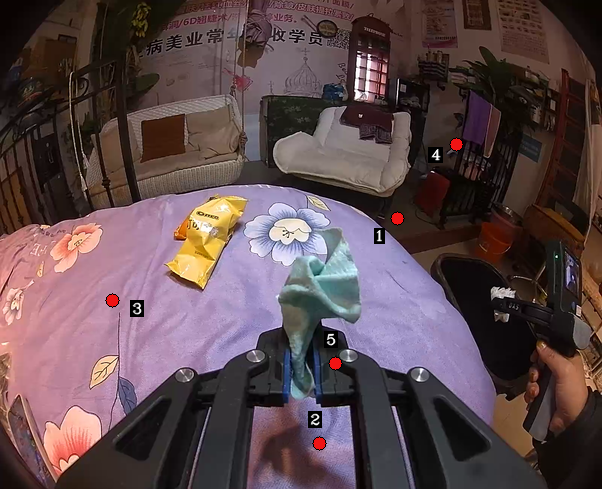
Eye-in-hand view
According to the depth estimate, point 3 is 0.22 m from the camera.
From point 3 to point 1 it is 1.54 m.
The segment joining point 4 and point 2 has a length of 2.76 m.
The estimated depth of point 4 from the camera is 1.89 m.
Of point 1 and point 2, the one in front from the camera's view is point 2.
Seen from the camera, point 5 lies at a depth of 0.07 m.
